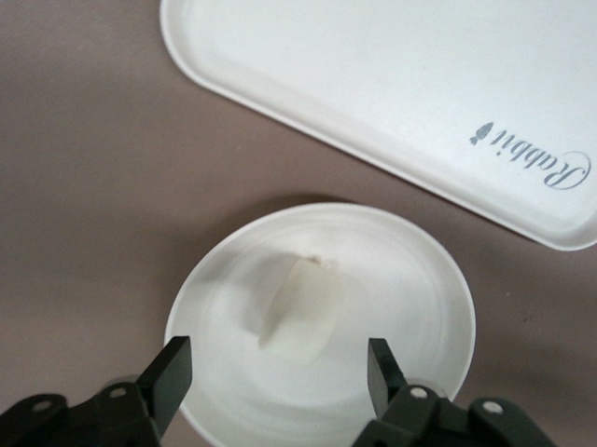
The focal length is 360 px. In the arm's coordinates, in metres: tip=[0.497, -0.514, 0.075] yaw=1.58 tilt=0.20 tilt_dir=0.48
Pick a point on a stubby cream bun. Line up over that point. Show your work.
Stubby cream bun: at (300, 310)
Where the gripper would land: (275, 312)
Error right in the image ≈ 0.014 m
Error up in the image ≈ 0.003 m
Image right, in the arm's axes = (cos(yaw), sin(yaw)) = (cos(1.58), sin(1.58)) = (-0.009, 1.000)
Image up, in the arm's axes = (-sin(yaw), cos(yaw)) = (-1.000, -0.009)
Move = error right · image right + error up · image up = 0.014 · (-0.009, 1.000) + 0.003 · (-1.000, -0.009) = (-0.003, 0.014) m
Goal = tip + move = (0.497, -0.514) + (-0.003, 0.014) = (0.494, -0.500) m
Distance to move = √((-0.003)² + 0.014²) = 0.014 m
Already lined up (within 0.02 m)? 0.014 < 0.02, so yes
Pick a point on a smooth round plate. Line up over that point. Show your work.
Smooth round plate: at (411, 279)
Where the gripper would land: (275, 312)
Error right in the image ≈ 0.090 m
Error up in the image ≈ 0.005 m
Image right, in the arm's axes = (cos(yaw), sin(yaw)) = (cos(1.58), sin(1.58)) = (-0.009, 1.000)
Image up, in the arm's axes = (-sin(yaw), cos(yaw)) = (-1.000, -0.009)
Move = error right · image right + error up · image up = 0.090 · (-0.009, 1.000) + 0.005 · (-1.000, -0.009) = (-0.006, 0.090) m
Goal = tip + move = (0.497, -0.514) + (-0.006, 0.090) = (0.491, -0.424) m
Distance to move = √((-0.006)² + 0.090²) = 0.090 m
Already lined up (within 0.02 m)? 0.090 ≥ 0.02, so no
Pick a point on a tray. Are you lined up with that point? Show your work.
Tray: at (391, 83)
Where the gripper would land: (275, 312)
Error right in the image ≈ 0.071 m
Error up in the image ≈ 0.127 m
Image right, in the arm's axes = (cos(yaw), sin(yaw)) = (cos(1.58), sin(1.58)) = (-0.009, 1.000)
Image up, in the arm's axes = (-sin(yaw), cos(yaw)) = (-1.000, -0.009)
Move = error right · image right + error up · image up = 0.071 · (-0.009, 1.000) + 0.127 · (-1.000, -0.009) = (-0.128, 0.070) m
Goal = tip + move = (0.497, -0.514) + (-0.128, 0.070) = (0.369, -0.444) m
Distance to move = √((-0.128)² + 0.070²) = 0.146 m
Lined up (within 0.02 m)? 0.146 ≥ 0.02, so no
